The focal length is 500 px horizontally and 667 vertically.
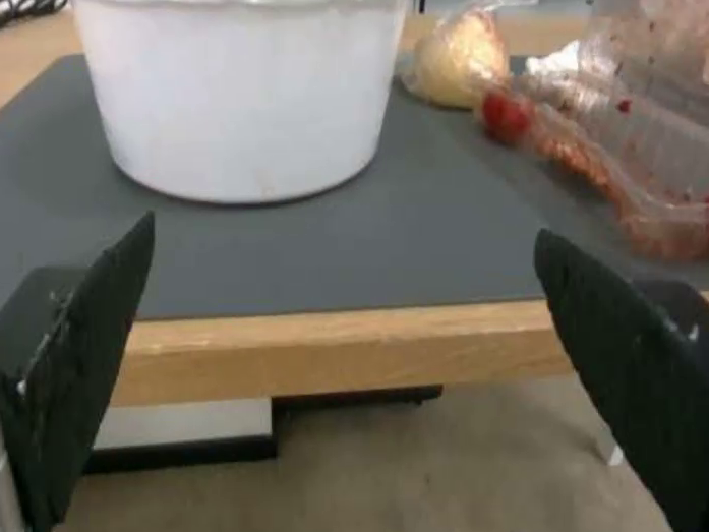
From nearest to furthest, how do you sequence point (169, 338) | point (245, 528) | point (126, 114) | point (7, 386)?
point (7, 386) → point (169, 338) → point (126, 114) → point (245, 528)

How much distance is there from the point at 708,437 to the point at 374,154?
29.2cm

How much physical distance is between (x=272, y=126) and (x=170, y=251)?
0.07m

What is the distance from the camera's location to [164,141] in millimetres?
265

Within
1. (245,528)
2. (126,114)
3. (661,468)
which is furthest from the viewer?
(245,528)

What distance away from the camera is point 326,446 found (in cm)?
119.4

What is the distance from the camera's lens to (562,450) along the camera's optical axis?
4.111 feet

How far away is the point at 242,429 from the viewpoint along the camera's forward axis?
1.12m

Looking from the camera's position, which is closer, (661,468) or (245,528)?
(661,468)

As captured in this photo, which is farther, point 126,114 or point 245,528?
point 245,528

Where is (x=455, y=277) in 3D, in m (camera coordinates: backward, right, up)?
(-0.255, 0.050, -0.004)

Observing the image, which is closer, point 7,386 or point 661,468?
point 7,386

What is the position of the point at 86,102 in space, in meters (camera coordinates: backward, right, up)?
(-0.407, -0.235, 0.108)

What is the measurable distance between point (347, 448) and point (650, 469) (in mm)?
1140

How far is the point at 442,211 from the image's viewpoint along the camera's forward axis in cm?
30.7

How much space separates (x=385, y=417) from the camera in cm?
127.3

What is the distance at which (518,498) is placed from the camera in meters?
1.14

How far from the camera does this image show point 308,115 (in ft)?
0.89

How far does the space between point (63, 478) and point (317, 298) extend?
0.500ft

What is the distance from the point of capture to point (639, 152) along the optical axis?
1.145ft

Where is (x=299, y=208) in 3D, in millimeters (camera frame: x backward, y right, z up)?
(-296, -34, 27)

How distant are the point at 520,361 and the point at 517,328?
15mm

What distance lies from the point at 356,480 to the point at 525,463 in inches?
16.00
